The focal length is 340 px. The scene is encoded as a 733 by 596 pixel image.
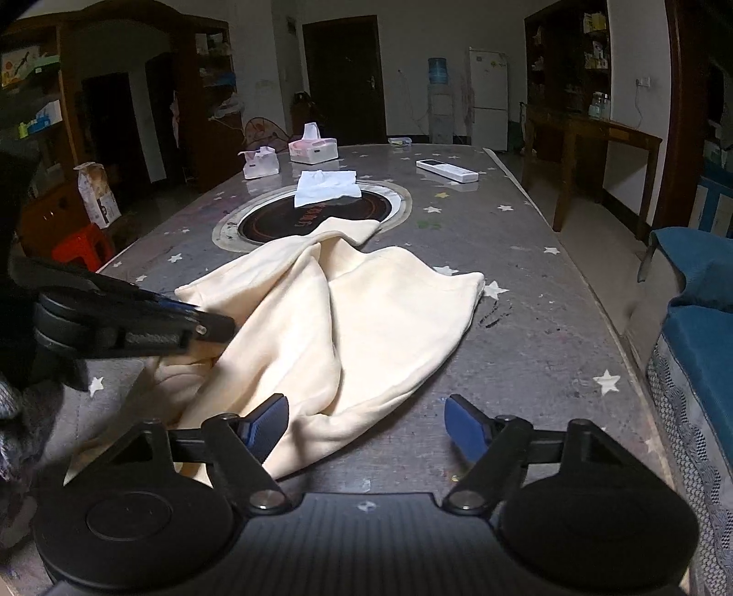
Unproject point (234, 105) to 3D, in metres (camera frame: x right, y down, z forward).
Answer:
(-1.625, -2.607, 3.362)

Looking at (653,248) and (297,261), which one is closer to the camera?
(297,261)

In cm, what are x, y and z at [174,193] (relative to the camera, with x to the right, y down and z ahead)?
(-246.7, -158.6, 365.8)

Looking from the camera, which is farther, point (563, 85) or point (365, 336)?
point (563, 85)

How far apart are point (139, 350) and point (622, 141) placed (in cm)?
240.6

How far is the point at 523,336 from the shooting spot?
245mm

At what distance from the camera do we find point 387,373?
21.6cm

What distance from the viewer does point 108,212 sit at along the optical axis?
1.66 m

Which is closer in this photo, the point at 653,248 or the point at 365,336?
the point at 365,336

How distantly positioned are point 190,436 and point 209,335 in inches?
4.28

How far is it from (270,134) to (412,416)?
14.068 feet

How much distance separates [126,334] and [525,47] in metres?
5.28

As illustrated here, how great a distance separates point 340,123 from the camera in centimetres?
423.3

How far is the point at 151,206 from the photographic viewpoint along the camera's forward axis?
339.2 centimetres

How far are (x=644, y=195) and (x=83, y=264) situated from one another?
141.03 inches

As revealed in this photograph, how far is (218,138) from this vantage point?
128.77 inches

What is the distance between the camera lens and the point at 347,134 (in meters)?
4.33

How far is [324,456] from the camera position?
17.4 centimetres

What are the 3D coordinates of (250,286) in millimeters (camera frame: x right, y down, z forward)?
(-85, -22, 240)

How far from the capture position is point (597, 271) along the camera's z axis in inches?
60.71

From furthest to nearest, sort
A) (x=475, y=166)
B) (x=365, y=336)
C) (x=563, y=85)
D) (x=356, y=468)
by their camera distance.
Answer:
(x=563, y=85)
(x=475, y=166)
(x=365, y=336)
(x=356, y=468)

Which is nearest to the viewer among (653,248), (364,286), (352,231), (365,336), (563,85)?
(365,336)

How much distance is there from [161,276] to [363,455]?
1.178 ft
